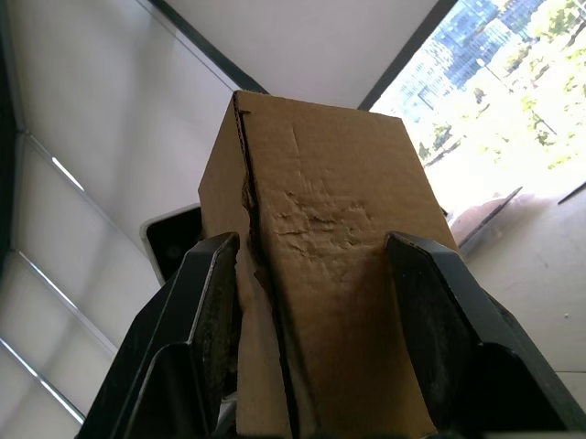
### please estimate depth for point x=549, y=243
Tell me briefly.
I'd say 43.1 centimeters.

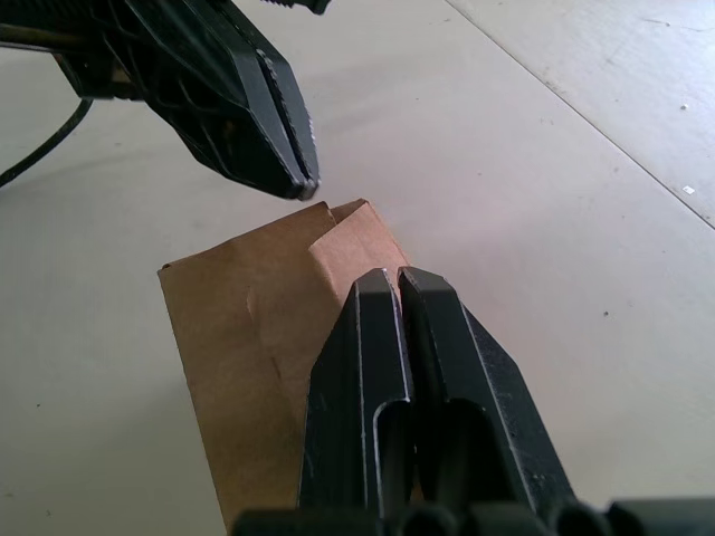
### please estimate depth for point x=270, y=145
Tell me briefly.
I'd say 9.5 centimeters.

